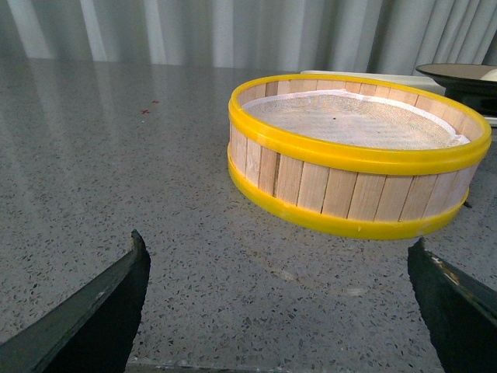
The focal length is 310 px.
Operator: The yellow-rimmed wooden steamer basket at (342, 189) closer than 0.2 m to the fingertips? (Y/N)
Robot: Y
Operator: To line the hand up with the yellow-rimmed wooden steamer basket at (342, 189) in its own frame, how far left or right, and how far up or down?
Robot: right 0.052 m / down 0.030 m
